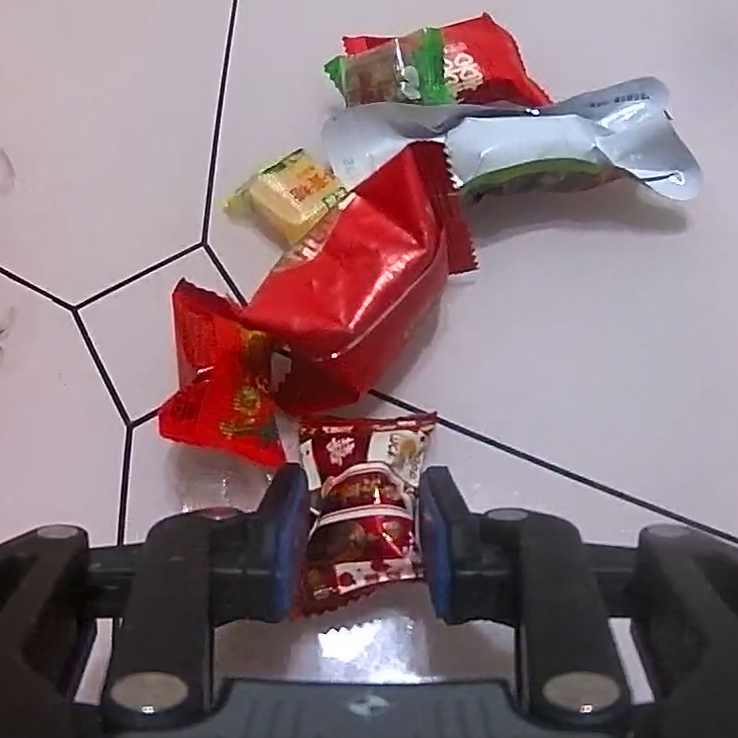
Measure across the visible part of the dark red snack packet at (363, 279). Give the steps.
True size ≈ 3.4 cm
Edges: (314, 227), (411, 329)
Apparent size = √((411 − 314)² + (329 − 227)²) = 141 px
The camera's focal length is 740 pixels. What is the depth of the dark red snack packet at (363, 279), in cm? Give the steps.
Distance = focal length × true size / apparent size = 740 × 3.4 / 141 = 17.8 cm
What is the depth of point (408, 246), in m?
0.17
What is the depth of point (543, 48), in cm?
28.3
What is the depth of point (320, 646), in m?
0.16
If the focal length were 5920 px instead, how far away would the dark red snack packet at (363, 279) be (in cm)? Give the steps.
Distance = focal length × true size / apparent size = 5920 × 3.4 / 141 = 142.8 cm
